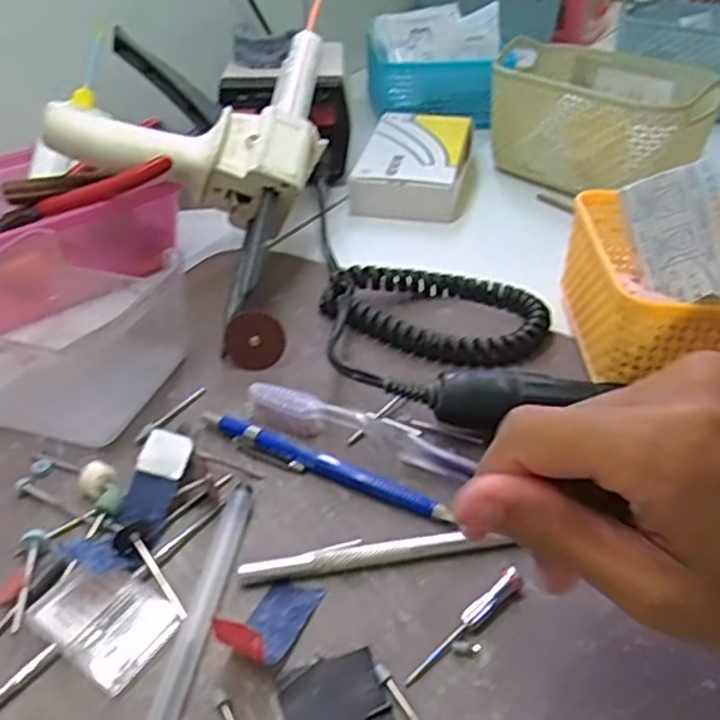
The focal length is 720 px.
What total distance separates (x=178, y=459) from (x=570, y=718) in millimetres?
180

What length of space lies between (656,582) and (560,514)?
3.0 centimetres

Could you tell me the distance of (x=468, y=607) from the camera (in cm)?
26.7

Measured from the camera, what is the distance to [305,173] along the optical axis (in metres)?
0.442

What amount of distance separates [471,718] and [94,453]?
7.93 inches

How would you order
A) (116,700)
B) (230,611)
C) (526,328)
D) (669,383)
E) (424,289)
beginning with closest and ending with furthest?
(669,383) < (116,700) < (230,611) < (526,328) < (424,289)

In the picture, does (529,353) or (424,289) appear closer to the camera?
(529,353)

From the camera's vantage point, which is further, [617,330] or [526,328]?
[526,328]

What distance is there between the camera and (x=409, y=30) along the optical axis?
725 millimetres

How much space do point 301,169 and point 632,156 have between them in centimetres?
25.1

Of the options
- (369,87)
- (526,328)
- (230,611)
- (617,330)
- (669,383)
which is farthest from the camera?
(369,87)

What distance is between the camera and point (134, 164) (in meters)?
0.416

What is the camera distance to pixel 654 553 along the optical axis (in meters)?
0.194

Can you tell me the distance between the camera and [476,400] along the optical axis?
33.0 cm

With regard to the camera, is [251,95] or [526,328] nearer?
[526,328]

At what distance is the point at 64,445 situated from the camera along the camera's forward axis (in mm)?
341

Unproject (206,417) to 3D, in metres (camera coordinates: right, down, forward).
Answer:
(-0.074, 0.027, 0.347)

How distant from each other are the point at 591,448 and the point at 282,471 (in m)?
0.172

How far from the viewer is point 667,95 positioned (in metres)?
0.574

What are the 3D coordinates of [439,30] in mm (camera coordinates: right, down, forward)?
(79, -329, 720)

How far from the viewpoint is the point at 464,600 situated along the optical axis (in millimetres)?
270

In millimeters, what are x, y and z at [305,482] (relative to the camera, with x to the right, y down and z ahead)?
(-24, 55, 323)

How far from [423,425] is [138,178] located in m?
0.221
